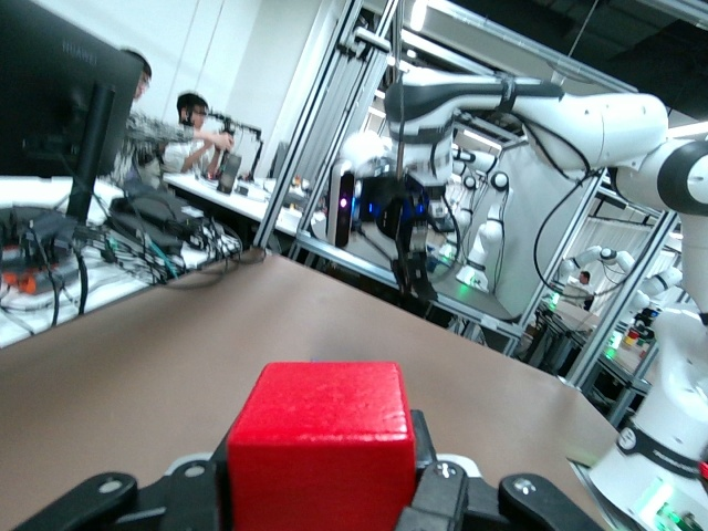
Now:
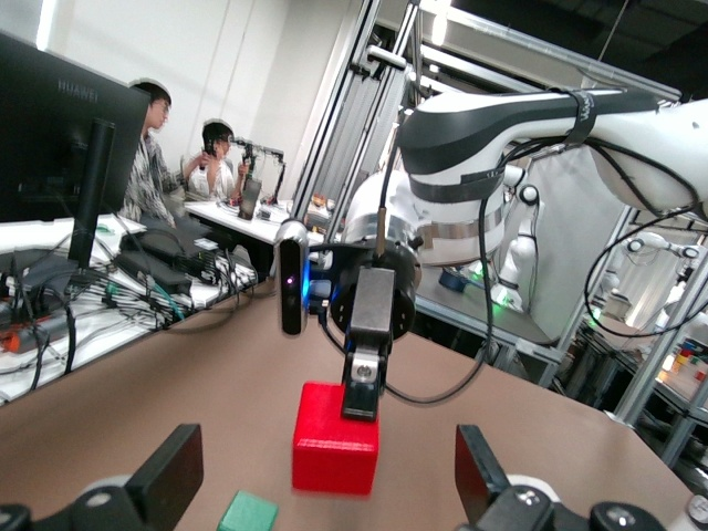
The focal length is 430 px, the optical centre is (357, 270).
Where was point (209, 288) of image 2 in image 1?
[198, 252]
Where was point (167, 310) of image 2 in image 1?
[162, 268]
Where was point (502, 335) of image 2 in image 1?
[469, 311]
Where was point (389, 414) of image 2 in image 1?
hidden
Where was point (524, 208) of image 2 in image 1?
[494, 194]
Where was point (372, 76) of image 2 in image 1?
[358, 57]
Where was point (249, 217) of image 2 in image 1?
[228, 191]
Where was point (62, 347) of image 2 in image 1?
[75, 291]
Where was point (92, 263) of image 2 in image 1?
[87, 223]
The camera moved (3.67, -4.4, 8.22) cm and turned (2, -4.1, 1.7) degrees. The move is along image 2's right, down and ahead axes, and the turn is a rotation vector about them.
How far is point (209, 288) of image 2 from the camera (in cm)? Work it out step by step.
Same point in image 1: (198, 252)
Lens distortion: small
Without the rotation = (198, 252) rotated by (-2, 4.1, -1.7) degrees = (232, 271)
Shift in x = 232 - 209 = 23 px
Pixels from centre = 232 - 357 = -125 px
Depth = (focal length × move right - pixels from centre × move ahead) / shift = (430 × 3.67 - (-125) × 8.22) / 23 = (1578.1 - (-1027.5)) / 23 = 2605.6 / 23 = 113.3 cm
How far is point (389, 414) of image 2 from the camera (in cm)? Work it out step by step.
Same point in image 1: hidden, so can't triangulate
Depth ≈ 83.5 cm
